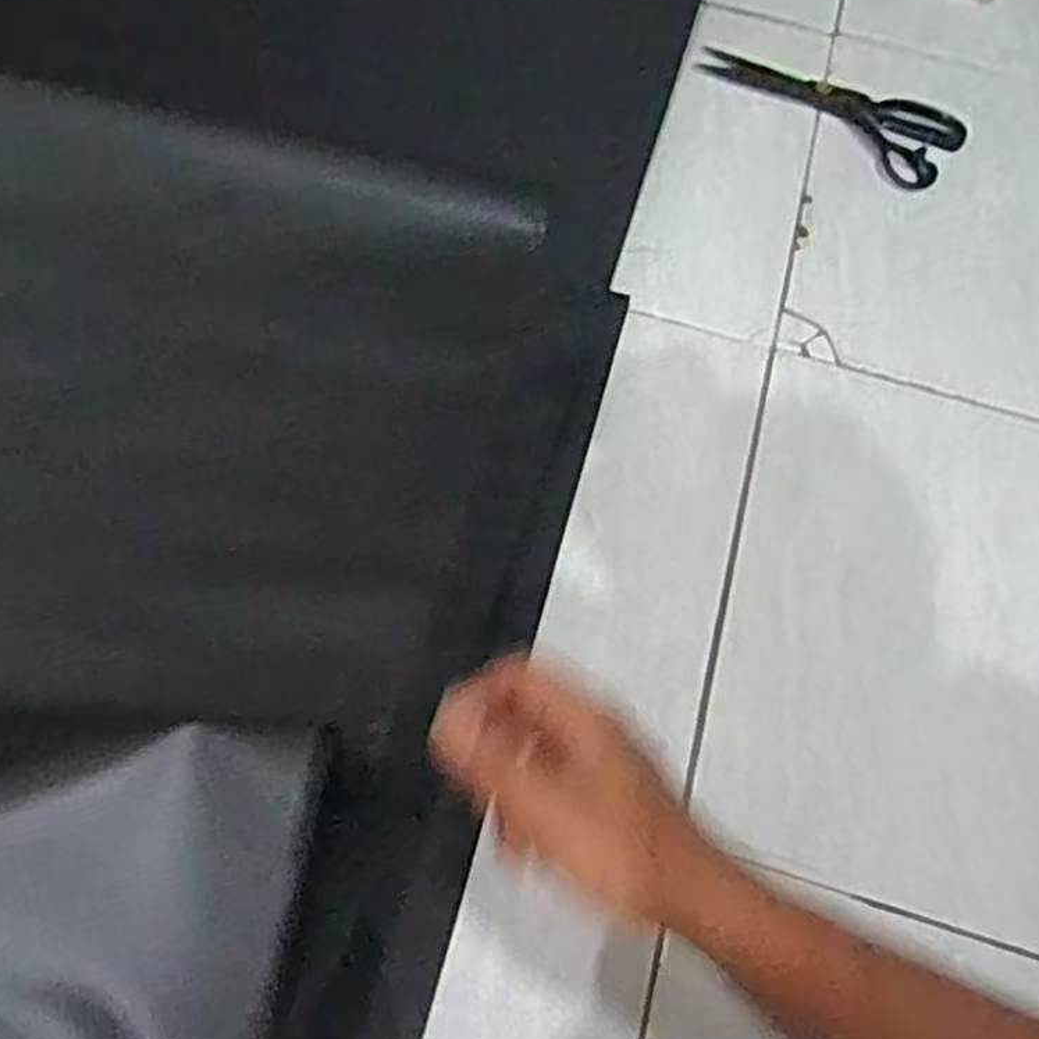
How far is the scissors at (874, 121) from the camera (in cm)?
79.8
